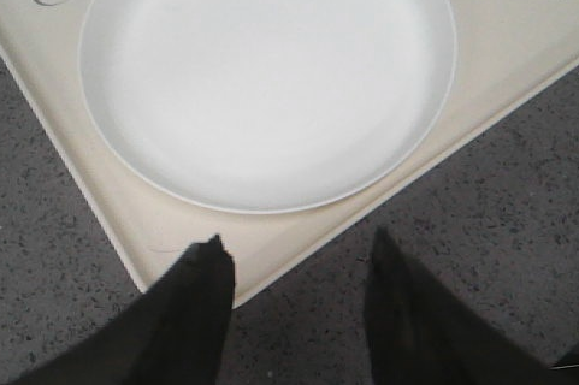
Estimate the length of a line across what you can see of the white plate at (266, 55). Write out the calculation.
Actual size ≈ 18.4 cm
Edge pixels: (80, 54), (455, 54)
Apparent size = 455 - 80 = 375 px
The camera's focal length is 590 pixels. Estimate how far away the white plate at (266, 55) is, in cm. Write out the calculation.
Depth = focal length · actual size / apparent size = 590 · 18.4 / 375 = 28.9 cm
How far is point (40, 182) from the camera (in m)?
0.286
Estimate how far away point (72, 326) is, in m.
0.258
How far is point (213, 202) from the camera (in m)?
0.267
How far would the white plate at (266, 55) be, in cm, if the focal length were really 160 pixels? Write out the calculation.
Depth = focal length · actual size / apparent size = 160 · 18.4 / 375 = 7.9 cm
